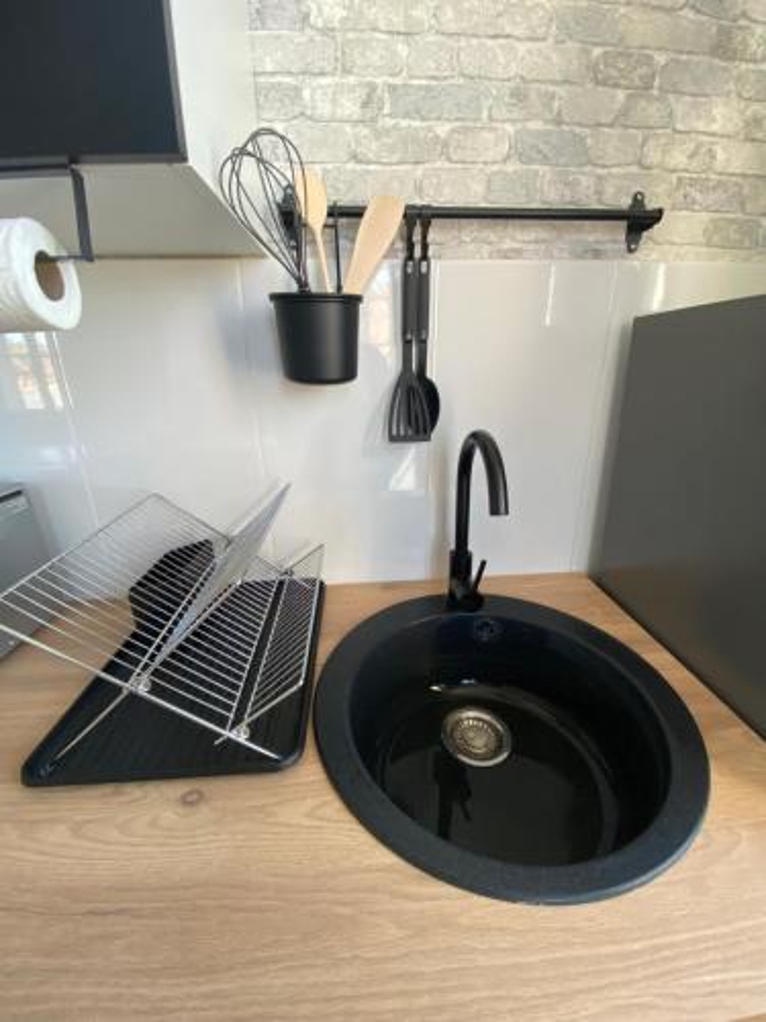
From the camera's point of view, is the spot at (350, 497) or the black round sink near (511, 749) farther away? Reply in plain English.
The farther one is the spot at (350, 497).

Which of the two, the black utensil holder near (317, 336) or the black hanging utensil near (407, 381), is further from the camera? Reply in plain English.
It would be the black hanging utensil.

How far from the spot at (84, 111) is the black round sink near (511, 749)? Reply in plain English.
That's roughly 0.757 m.

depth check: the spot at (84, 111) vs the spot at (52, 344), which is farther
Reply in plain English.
the spot at (52, 344)

